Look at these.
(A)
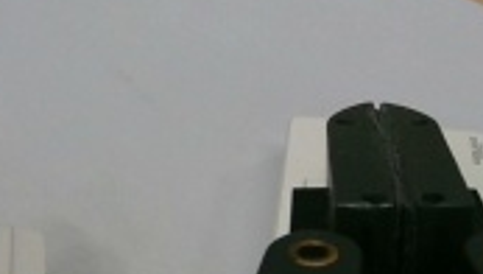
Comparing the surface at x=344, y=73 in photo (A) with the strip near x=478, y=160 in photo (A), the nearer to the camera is the strip near x=478, y=160 in photo (A).
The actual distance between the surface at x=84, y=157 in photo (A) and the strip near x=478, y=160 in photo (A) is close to seven inches.
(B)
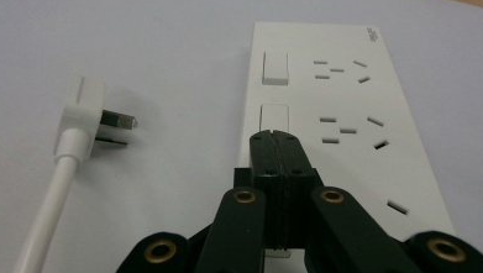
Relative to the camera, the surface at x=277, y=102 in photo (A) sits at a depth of twelve inches.
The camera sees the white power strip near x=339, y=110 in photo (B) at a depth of five inches.
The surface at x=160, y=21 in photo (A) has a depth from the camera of thirteen inches.
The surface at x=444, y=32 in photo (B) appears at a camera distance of eight inches.
